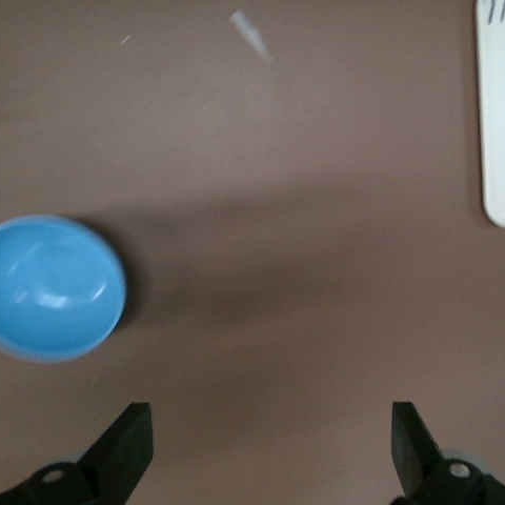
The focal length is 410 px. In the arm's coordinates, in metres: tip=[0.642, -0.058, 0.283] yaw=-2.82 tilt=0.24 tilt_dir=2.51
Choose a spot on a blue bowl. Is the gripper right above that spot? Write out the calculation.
Blue bowl: pixel (44, 289)
Going straight down, the gripper lands at: (251, 242)
Offset right in the picture ≈ -0.206 m
Offset up in the picture ≈ -0.031 m
Picture right, in the arm's axes = (cos(yaw), sin(yaw)) = (cos(-2.82), sin(-2.82)) = (-0.949, -0.316)
Picture up, in the arm's axes = (-sin(yaw), cos(yaw)) = (0.316, -0.949)
Move = offset right × picture right + offset up × picture up = -0.206 × (-0.949, -0.316) + (-0.031) × (0.316, -0.949) = (0.186, 0.095) m
New position = tip + move = (0.642, -0.058) + (0.186, 0.095) = (0.828, 0.037) m
Length of the move = √(0.186² + 0.095²) = 0.209 m
Lined up (within 0.02 m)? 0.209 ≥ 0.02, so no
